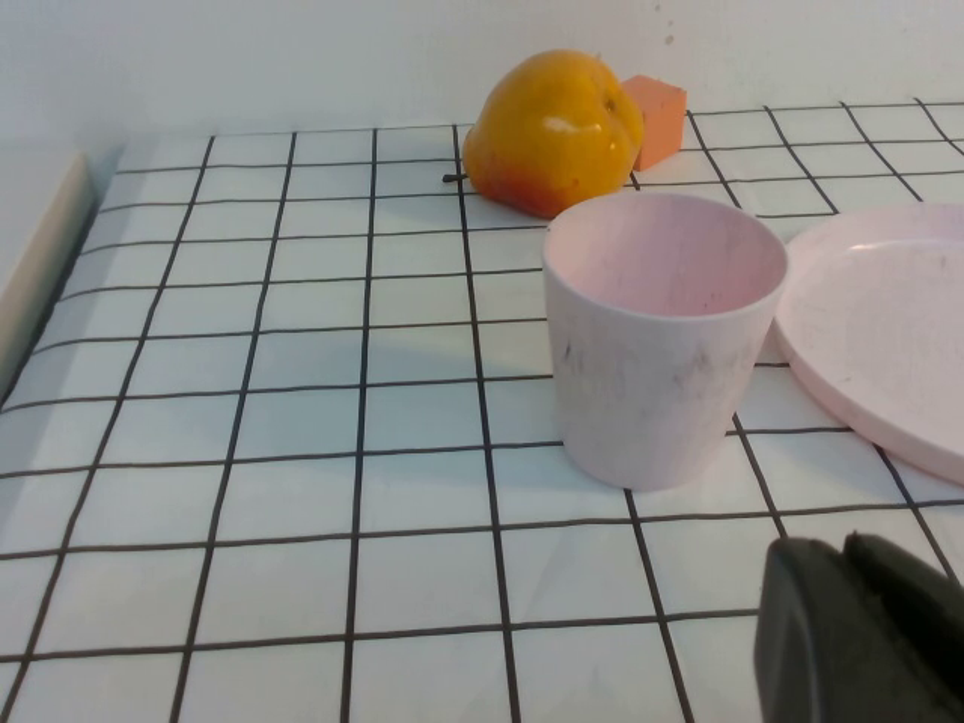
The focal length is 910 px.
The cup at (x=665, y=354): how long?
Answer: around 10 cm
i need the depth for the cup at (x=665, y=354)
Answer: around 27 cm
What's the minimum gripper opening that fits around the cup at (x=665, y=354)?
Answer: around 7 cm
